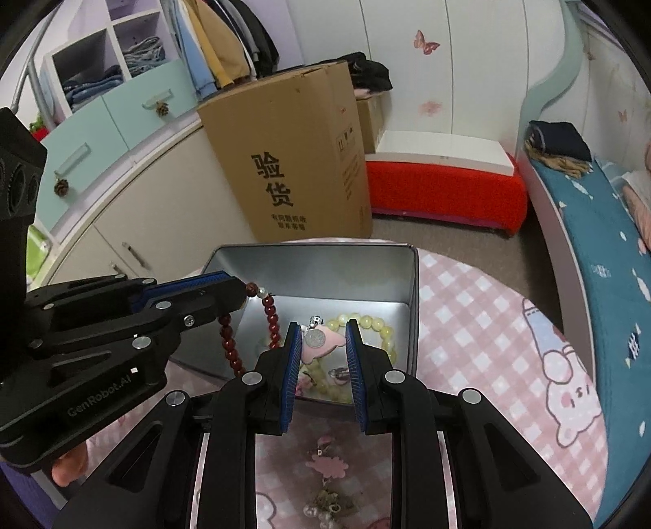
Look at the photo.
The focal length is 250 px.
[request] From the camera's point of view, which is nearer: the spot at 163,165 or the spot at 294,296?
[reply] The spot at 294,296
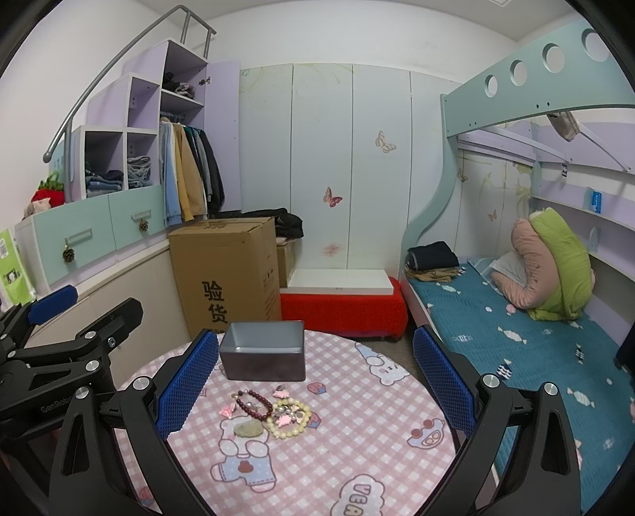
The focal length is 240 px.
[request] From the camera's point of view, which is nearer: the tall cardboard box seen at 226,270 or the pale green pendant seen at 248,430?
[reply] The pale green pendant
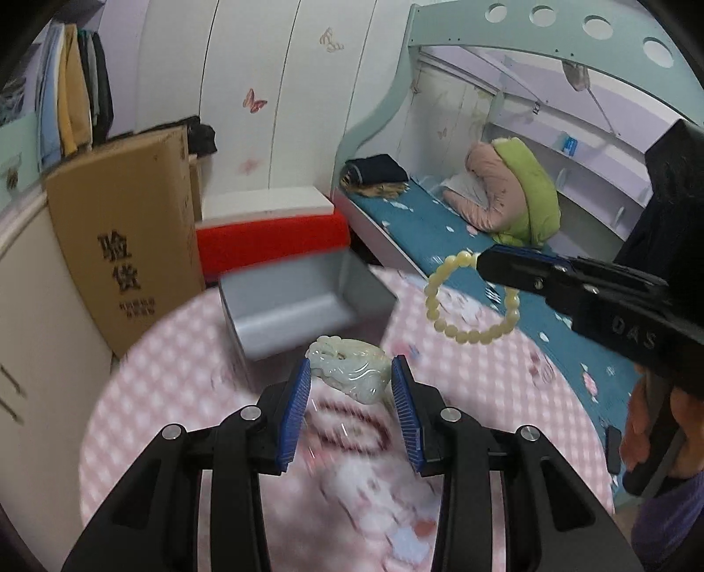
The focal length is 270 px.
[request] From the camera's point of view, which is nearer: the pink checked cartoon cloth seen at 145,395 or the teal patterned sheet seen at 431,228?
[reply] The pink checked cartoon cloth
